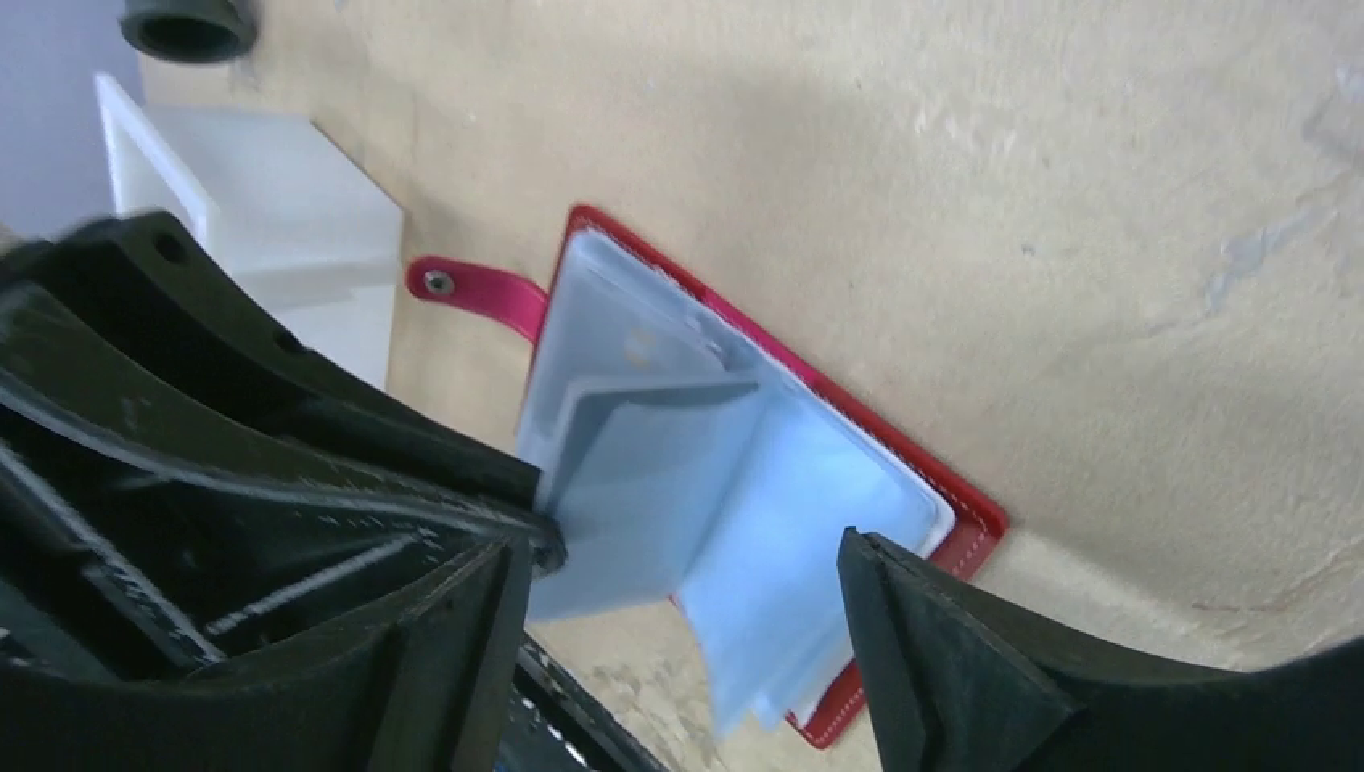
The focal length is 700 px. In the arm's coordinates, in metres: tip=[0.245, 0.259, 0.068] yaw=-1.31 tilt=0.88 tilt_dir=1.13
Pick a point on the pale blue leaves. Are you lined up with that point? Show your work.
Pale blue leaves: pixel (756, 531)
Going straight down, the gripper lands at: (822, 497)
Offset right in the image ≈ -0.022 m
Offset up in the image ≈ -0.016 m
Image right, in the arm's axes = (cos(yaw), sin(yaw)) = (cos(-1.31), sin(-1.31)) = (0.258, -0.966)
Image up, in the arm's axes = (-sin(yaw), cos(yaw)) = (0.966, 0.258)
Move = offset right × image right + offset up × image up = -0.022 × (0.258, -0.966) + (-0.016) × (0.966, 0.258) = (-0.021, 0.017) m
Goal = tip + move = (0.245, 0.259) + (-0.021, 0.017) = (0.224, 0.276) m
Distance to move = √((-0.021)² + 0.017²) = 0.027 m
Lined up (within 0.02 m)? 0.027 ≥ 0.02, so no
